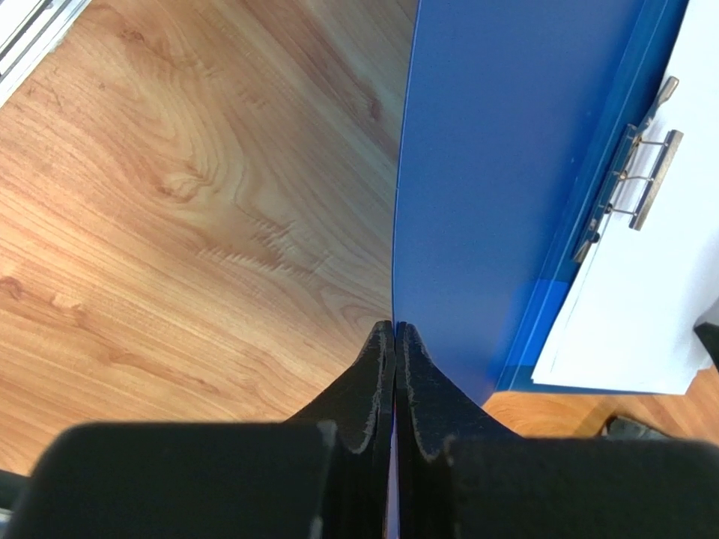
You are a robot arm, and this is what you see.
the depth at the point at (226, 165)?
23.5 cm.

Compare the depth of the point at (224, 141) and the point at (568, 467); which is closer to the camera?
The point at (568, 467).

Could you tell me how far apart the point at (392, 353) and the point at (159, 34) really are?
17.4 cm.

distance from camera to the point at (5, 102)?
19.8 cm.

